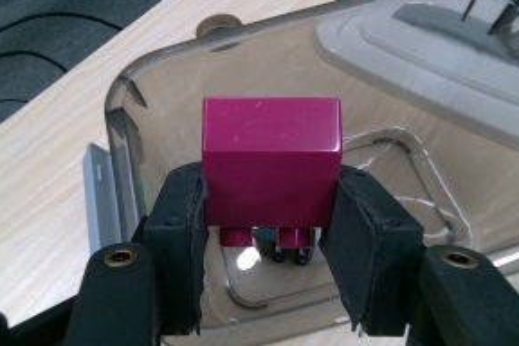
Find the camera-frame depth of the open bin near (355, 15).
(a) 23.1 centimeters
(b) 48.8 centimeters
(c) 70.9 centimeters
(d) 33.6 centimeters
(a)
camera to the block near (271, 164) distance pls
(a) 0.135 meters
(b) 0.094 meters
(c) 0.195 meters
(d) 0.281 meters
(b)
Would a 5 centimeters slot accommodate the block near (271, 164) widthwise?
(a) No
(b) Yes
(b)
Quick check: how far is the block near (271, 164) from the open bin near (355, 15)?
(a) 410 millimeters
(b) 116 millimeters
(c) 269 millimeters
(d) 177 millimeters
(d)
